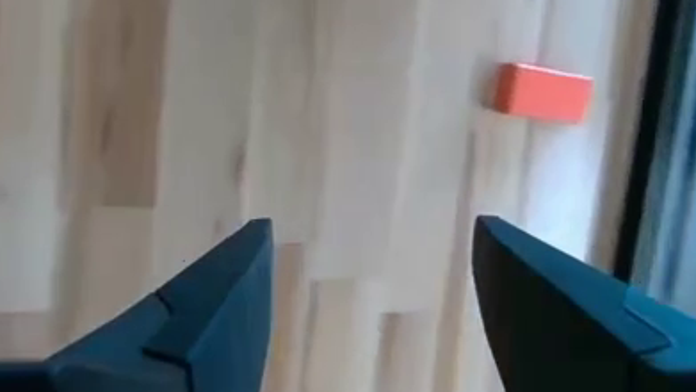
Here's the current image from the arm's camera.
The span of the orange block at column 545, row 95 from edge to edge is 0.030m.
Looking through the camera, the orange block at column 545, row 95 is about 0.350m away.
